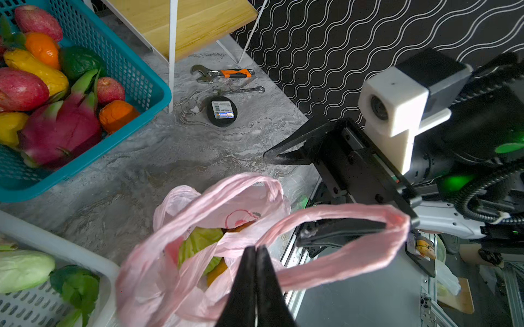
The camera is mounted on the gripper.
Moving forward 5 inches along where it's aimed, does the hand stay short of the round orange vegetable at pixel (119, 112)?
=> Yes
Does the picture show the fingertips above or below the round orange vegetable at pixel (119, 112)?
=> Below
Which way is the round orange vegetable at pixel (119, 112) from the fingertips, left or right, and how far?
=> 9.8 inches to the left
